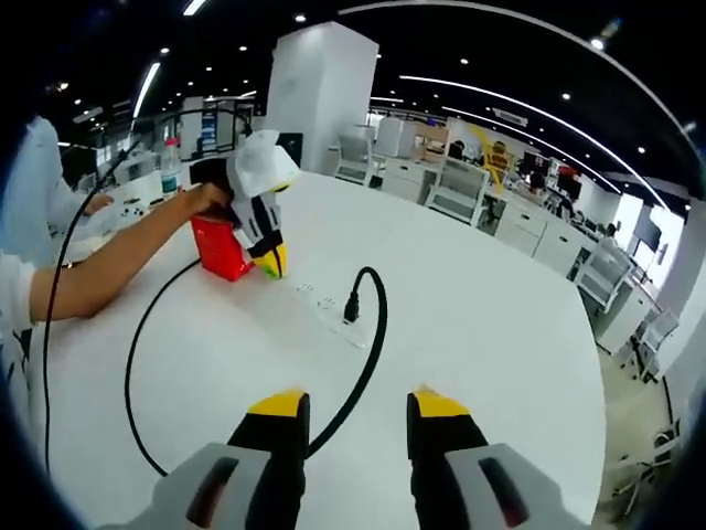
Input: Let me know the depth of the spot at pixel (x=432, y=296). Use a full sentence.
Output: The spot at pixel (x=432, y=296) appears at a camera distance of 36.5 cm.
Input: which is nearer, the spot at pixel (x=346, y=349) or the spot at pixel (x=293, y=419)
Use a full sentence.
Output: Of the spot at pixel (x=346, y=349) and the spot at pixel (x=293, y=419), the shallower in depth is the spot at pixel (x=293, y=419).
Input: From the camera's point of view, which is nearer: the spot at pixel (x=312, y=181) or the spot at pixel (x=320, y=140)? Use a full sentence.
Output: The nearer to the camera, of the spot at pixel (x=312, y=181) and the spot at pixel (x=320, y=140), is the spot at pixel (x=312, y=181).
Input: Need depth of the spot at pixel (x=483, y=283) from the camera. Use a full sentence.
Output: In this image, the depth of the spot at pixel (x=483, y=283) is roughly 42.3 cm.
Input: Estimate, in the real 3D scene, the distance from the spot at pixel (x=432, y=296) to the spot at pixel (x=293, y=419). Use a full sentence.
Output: Measured point to point, the spot at pixel (x=432, y=296) and the spot at pixel (x=293, y=419) are 32.4 cm apart.
